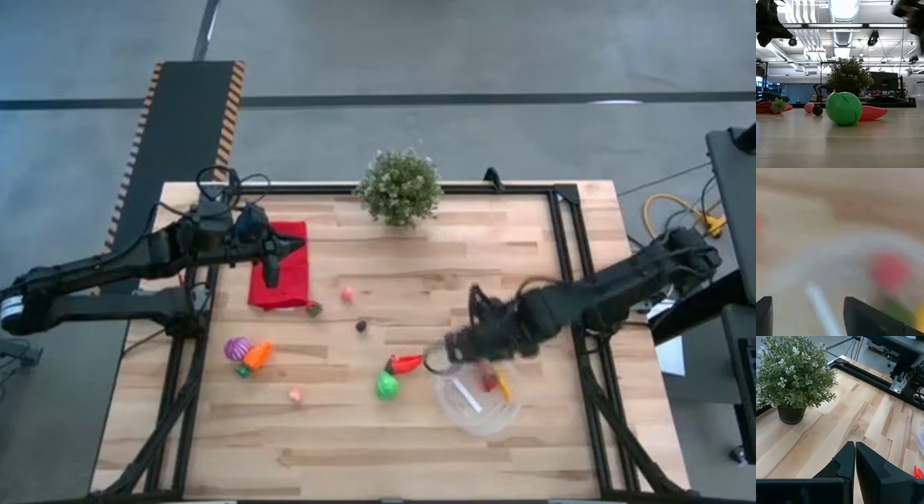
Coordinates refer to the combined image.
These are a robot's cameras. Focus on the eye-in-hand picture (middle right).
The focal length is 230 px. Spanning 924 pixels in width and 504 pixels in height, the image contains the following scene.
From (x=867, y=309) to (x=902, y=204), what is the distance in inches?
5.11

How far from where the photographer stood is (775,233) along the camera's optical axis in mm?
215

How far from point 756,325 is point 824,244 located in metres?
0.148

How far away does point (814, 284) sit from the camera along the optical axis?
22.2 centimetres

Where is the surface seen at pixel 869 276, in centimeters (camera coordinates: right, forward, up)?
(2.5, 21.5, -2.2)

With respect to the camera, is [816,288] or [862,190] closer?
[862,190]

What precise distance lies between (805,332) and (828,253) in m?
0.091

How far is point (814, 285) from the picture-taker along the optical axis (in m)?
0.222

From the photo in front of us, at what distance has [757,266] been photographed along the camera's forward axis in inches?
8.86

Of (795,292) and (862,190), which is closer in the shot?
(862,190)

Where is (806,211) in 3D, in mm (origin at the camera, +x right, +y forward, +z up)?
(-31, 208, 37)

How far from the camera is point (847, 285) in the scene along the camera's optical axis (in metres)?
0.218

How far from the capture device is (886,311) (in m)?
0.220

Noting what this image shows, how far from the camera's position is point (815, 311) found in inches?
8.92

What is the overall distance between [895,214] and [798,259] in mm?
94

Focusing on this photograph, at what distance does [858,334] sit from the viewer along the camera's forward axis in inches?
3.58

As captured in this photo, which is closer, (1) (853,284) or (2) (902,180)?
(2) (902,180)
